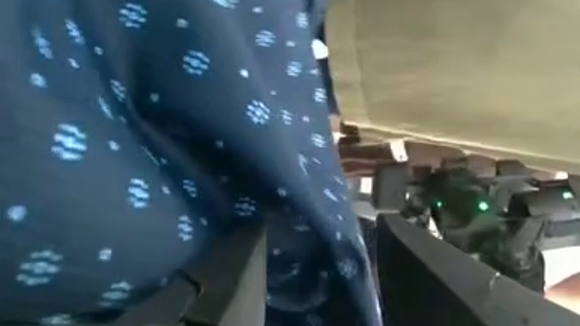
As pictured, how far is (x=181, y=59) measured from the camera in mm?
107

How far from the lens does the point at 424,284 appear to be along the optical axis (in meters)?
0.079

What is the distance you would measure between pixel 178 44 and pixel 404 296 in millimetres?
70

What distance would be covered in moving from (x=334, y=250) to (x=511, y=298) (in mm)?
52

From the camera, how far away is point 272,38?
0.447 feet

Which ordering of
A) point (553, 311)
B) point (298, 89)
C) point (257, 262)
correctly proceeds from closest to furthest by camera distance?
point (553, 311) < point (257, 262) < point (298, 89)

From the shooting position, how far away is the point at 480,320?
6.3cm

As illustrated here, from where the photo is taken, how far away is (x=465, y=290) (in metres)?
0.070

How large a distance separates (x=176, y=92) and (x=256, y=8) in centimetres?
4.1

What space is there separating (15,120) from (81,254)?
2.5cm

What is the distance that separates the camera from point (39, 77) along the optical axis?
0.281ft

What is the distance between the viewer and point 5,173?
7.9 cm

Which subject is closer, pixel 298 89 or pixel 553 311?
pixel 553 311

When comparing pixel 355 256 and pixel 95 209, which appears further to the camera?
pixel 355 256

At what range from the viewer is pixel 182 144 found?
109 millimetres

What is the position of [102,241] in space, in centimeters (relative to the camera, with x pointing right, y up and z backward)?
(-3.4, -1.4, -8.7)

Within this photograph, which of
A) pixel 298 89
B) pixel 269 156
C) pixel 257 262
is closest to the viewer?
pixel 257 262

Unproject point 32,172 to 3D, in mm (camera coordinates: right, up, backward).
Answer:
(-43, -2, -81)

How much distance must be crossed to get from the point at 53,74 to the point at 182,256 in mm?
43

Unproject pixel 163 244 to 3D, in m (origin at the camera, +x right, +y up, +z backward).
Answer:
(-0.025, -0.016, -0.096)

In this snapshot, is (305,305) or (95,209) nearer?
(95,209)

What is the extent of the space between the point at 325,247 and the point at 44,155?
0.065 m

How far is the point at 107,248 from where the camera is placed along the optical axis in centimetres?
8.7
